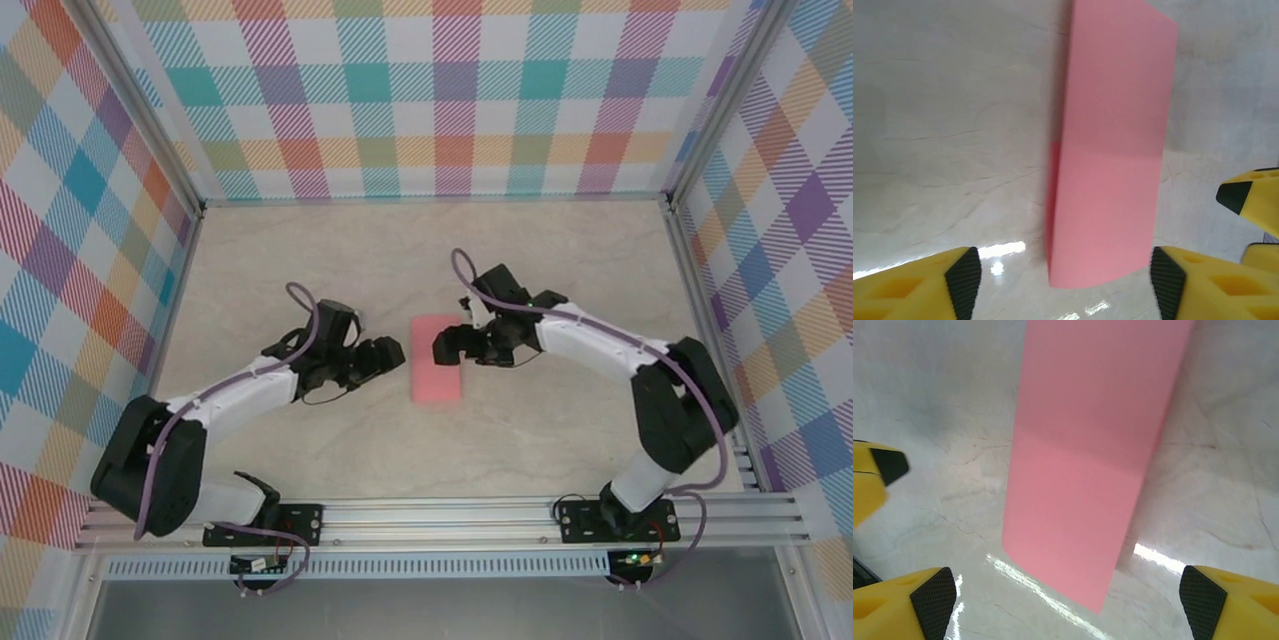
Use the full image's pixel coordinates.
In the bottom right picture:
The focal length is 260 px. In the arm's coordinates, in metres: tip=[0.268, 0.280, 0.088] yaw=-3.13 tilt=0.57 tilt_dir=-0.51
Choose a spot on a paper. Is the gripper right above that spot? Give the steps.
Paper: pixel (1086, 460)
Going straight down, the gripper lands at: (1123, 522)
Error right in the image ≈ -0.025 m
Error up in the image ≈ 0.035 m
Image right, in the arm's axes = (cos(yaw), sin(yaw)) = (cos(-3.13), sin(-3.13)) = (-1.000, -0.012)
Image up, in the arm's axes = (-sin(yaw), cos(yaw)) = (0.012, -1.000)
Move = error right × image right + error up × image up = -0.025 × (-1.000, -0.012) + 0.035 × (0.012, -1.000) = (0.025, -0.035) m
Target = tip + move = (0.268, 0.280) + (0.025, -0.035) = (0.293, 0.245) m
Length of the move = √(0.025² + (-0.035)²) = 0.043 m
Lined up (within 0.02 m)? 0.043 ≥ 0.02, so no
